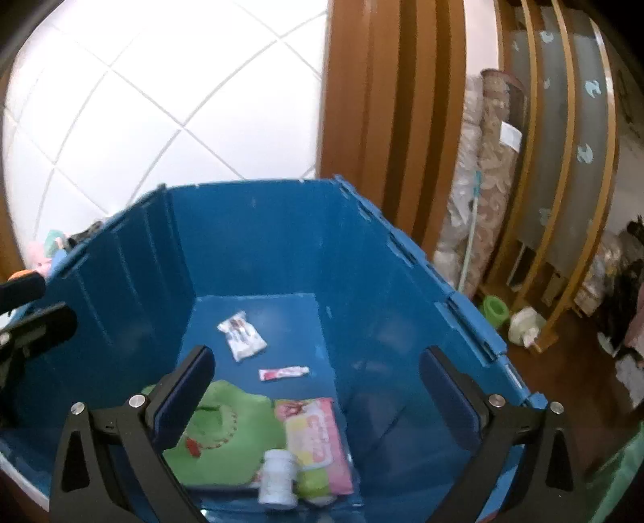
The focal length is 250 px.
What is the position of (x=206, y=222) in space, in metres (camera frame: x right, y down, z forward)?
(-0.250, -0.118, 0.514)

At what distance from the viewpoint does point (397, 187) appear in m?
0.740

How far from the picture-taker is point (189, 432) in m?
0.262

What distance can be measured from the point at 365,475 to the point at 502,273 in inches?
48.26

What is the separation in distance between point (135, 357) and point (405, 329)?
37.6cm

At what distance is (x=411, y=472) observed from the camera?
0.543 feet

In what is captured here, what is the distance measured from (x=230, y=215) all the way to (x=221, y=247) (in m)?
0.080

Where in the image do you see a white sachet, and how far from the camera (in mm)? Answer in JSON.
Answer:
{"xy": [242, 340], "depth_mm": 469}

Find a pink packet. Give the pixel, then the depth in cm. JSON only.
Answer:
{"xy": [318, 435], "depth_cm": 28.1}

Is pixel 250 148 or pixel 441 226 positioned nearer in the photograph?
pixel 250 148

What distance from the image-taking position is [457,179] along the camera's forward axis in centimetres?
76.3

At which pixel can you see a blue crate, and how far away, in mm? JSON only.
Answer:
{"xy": [282, 250], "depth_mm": 577}

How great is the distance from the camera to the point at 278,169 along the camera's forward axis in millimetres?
760

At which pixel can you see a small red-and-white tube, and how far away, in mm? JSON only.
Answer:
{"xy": [284, 373], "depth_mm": 435}

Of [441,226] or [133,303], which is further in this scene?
[441,226]

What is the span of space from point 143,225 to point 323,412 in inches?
16.74

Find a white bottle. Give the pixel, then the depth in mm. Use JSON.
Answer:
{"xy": [278, 477], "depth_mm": 218}

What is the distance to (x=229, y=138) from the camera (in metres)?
0.663

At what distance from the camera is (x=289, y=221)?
54.6 centimetres

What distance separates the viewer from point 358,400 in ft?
1.046

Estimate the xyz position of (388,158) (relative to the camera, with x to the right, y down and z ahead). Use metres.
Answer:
(0.220, -0.355, 0.680)

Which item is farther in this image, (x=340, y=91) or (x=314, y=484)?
(x=340, y=91)
